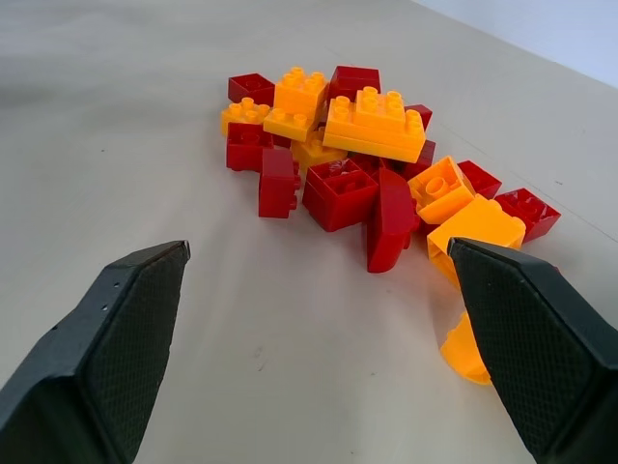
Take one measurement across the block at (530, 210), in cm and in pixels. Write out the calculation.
Actual size ~ 3.1 cm
Endpoints: (517, 190), (545, 233)
Size in the image = sqrt((545 - 517)**2 + (233 - 190)**2) = 51 px
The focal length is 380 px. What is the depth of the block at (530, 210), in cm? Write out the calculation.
Depth = focal length * actual size / size in the image = 380 * 3.1 / 51 = 23.1 cm
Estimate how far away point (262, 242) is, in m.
0.21
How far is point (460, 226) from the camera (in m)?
0.19
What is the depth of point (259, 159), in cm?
24.4
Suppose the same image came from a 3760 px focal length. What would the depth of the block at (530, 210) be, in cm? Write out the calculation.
Depth = focal length * actual size / size in the image = 3760 * 3.1 / 51 = 228.5 cm
